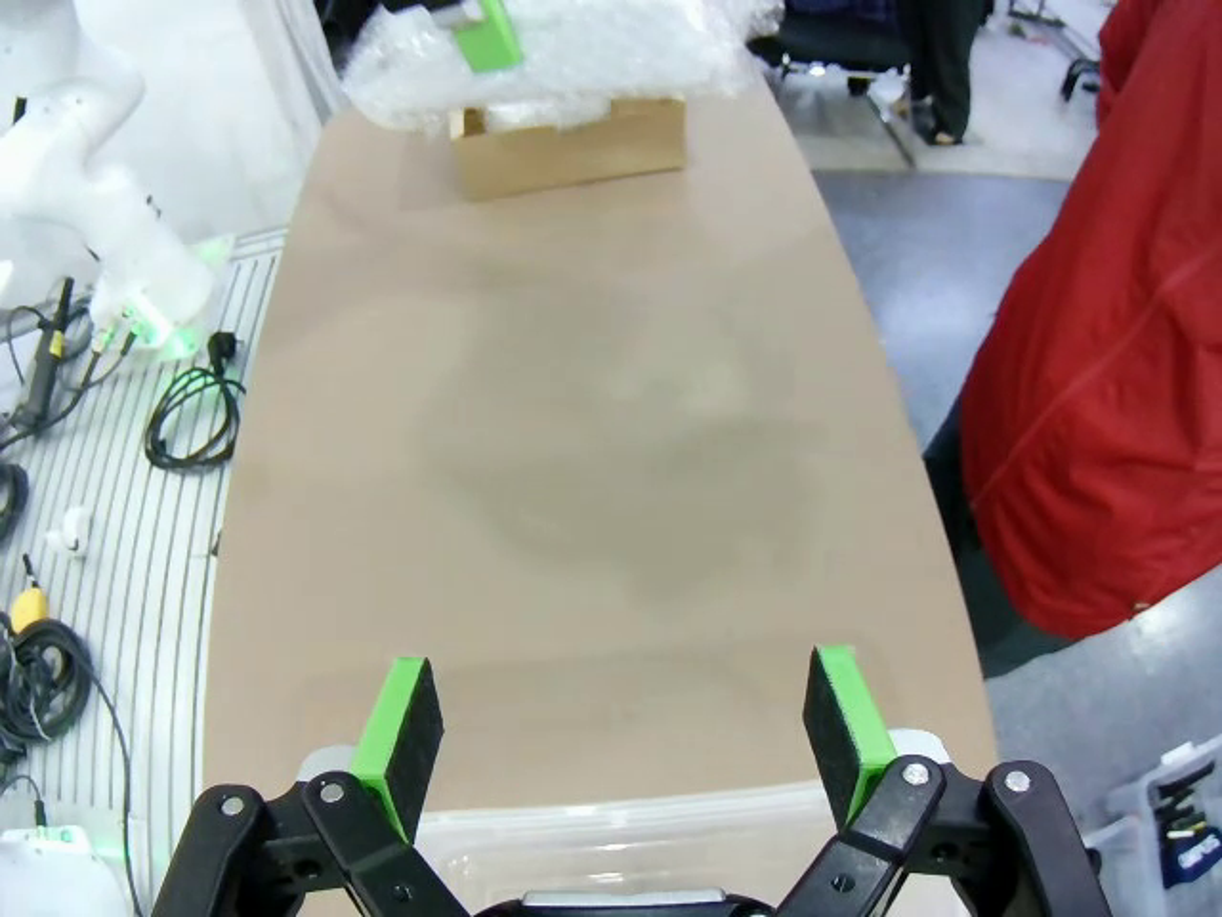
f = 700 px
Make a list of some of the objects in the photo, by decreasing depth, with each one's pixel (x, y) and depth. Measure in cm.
- black office chair: [865, 50]; 175.1 cm
- clear plastic bin: [1131, 879]; 95.3 cm
- cardboard box: [646, 136]; 67.2 cm
- clear plastic container: [758, 843]; 40.8 cm
- clear bubble wrap: [403, 71]; 24.0 cm

